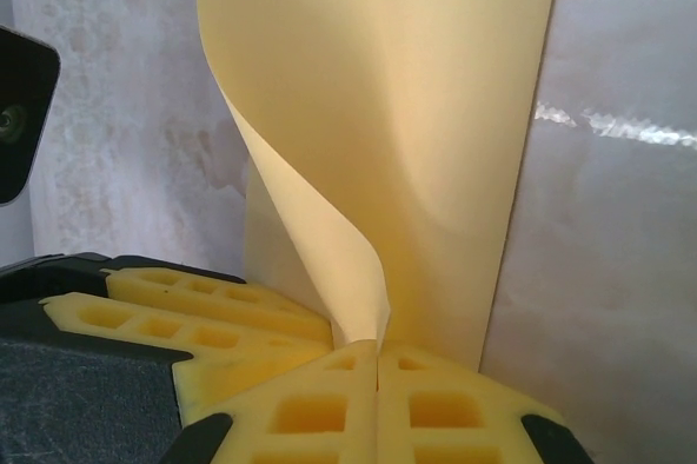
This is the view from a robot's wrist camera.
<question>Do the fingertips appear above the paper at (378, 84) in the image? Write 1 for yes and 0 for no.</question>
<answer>0.</answer>
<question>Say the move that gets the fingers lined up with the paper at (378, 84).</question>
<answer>The lateral and vertical move bringing the gripper in line with the paper at (378, 84) is 0.00 m to the left and 0.05 m up.</answer>
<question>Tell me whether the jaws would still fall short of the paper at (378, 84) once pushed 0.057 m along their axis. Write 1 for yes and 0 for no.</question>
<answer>0</answer>
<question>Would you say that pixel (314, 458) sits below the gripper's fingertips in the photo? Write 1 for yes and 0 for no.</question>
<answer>1.</answer>
